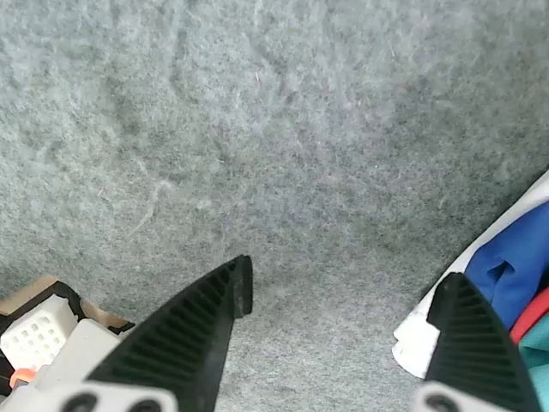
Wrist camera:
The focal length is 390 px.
how far away is pixel x=510, y=109 from pixel x=378, y=39
Give it in inches. -> 2.7
At what distance from the camera does pixel x=510, y=109 appear (inches)? -> 6.9
Of pixel x=330, y=74 and pixel x=63, y=395, which lies nearer to the camera? -> pixel x=63, y=395
Which is closest to the camera between pixel x=443, y=400 and pixel x=378, y=39? -> pixel x=443, y=400
distance pixel x=401, y=380 and pixel x=63, y=395
Give it in inches. -> 9.8
Can you tell me whether pixel x=401, y=380 or pixel x=485, y=40 is closer to the camera? -> pixel x=485, y=40
